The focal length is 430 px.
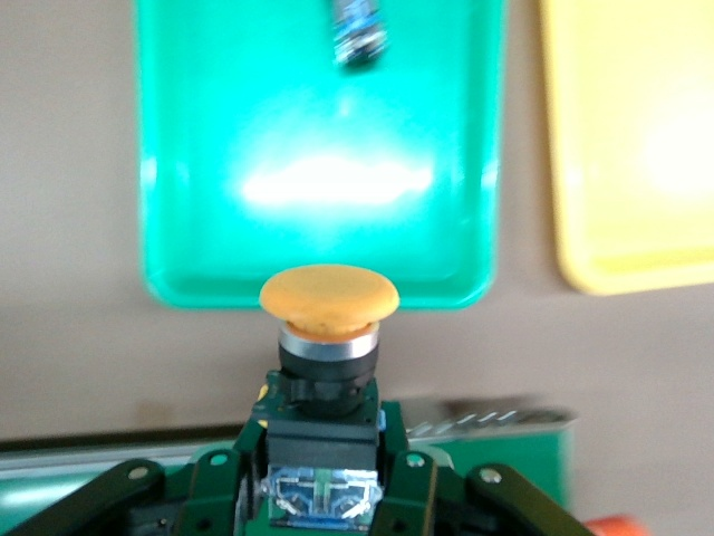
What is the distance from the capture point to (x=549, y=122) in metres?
0.333

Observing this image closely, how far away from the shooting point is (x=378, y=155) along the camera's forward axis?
0.328 meters

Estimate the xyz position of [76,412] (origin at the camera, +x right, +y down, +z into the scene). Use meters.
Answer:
(-0.220, 0.111, 0.332)

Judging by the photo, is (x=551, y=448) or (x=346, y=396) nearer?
(x=346, y=396)

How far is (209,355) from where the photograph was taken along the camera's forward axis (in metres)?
0.335

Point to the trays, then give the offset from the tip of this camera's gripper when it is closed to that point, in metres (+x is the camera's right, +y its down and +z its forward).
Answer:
(318, 146), offset (-0.020, -0.152, 0.161)

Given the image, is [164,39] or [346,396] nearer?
[346,396]

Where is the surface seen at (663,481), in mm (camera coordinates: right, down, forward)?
(263, 184, 371)

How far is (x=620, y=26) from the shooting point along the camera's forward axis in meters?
0.329

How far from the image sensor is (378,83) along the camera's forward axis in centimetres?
32.3

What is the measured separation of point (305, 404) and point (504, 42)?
12.45 inches

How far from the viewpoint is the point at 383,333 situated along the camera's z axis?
342 mm

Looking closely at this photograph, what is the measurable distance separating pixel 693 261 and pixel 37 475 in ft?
1.603

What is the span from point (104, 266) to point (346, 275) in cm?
26.1

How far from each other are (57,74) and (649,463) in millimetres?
562

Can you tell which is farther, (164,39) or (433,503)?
(164,39)

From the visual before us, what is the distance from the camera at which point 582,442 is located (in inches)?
14.27

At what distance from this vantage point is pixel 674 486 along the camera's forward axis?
372mm
